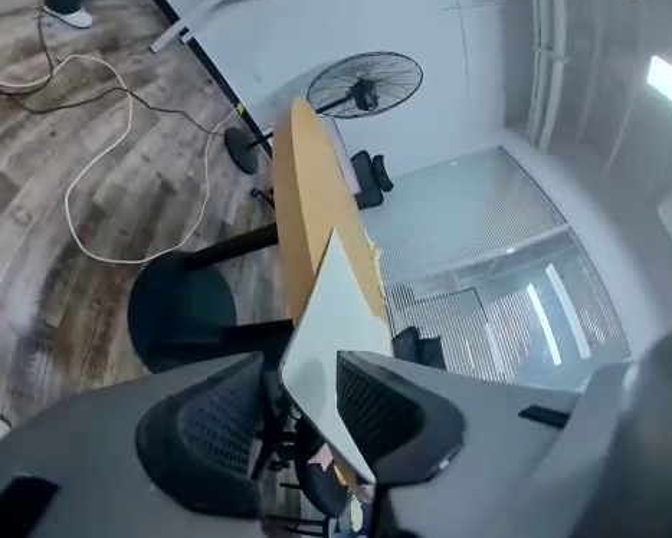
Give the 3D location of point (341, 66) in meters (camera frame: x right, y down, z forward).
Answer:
(0.094, -1.391, 1.146)

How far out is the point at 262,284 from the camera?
1278mm

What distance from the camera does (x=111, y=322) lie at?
0.439 m

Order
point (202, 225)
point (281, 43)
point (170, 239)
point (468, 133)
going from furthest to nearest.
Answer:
point (468, 133) → point (281, 43) → point (202, 225) → point (170, 239)

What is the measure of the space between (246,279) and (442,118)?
225.6cm

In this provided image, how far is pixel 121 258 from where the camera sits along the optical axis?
506mm

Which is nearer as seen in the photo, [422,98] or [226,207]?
[226,207]

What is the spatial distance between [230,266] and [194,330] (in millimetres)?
410

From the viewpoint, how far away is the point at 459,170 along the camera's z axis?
1911 mm

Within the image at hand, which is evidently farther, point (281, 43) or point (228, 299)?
point (281, 43)

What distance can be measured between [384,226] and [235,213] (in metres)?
1.252

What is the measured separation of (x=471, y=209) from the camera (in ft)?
5.570

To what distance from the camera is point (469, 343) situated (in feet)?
4.375

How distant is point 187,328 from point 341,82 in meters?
1.728

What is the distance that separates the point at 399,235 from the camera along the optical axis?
5.927ft

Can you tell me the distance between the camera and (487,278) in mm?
1468

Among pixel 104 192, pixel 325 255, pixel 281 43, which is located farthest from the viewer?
pixel 281 43

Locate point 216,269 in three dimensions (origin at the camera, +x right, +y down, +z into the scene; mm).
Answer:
(-554, 12, 915)

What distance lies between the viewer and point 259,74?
49.83 inches

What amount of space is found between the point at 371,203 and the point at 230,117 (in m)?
1.418

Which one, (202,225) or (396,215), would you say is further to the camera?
(396,215)

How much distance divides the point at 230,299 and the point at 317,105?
1404 mm

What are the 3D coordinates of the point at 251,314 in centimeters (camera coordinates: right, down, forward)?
(-45.3, 25.4, 111.1)
